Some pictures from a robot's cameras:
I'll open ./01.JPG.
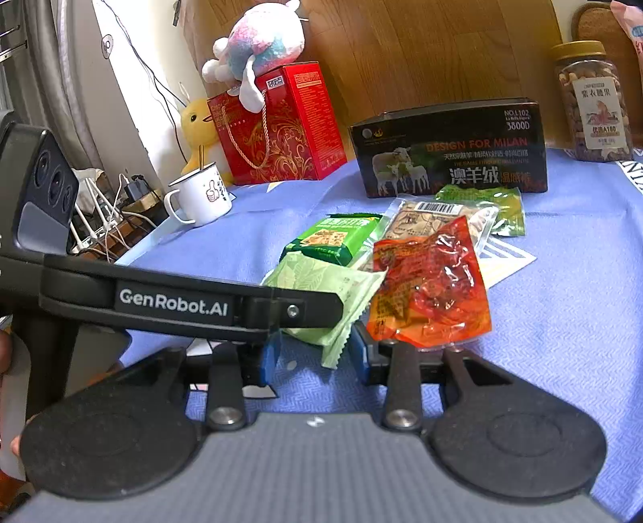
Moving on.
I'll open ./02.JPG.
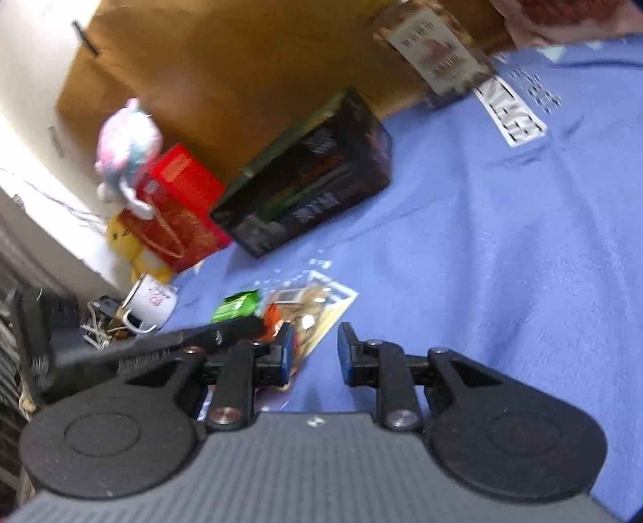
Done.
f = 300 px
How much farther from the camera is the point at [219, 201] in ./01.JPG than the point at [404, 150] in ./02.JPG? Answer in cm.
18.4
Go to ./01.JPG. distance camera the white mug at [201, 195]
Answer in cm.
44.5
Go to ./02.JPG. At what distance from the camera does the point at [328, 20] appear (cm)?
31.2
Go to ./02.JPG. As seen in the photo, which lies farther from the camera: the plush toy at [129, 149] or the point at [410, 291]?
plush toy at [129, 149]
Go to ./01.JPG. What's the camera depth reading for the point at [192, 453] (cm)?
4.3
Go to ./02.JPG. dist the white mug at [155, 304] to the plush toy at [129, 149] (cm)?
27.8
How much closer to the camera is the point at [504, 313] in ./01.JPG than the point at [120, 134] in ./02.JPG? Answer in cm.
26.5
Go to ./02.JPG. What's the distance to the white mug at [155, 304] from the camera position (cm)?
49.0
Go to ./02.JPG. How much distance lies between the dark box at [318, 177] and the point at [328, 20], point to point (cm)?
25.3
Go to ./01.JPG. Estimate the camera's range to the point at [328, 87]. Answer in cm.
49.2
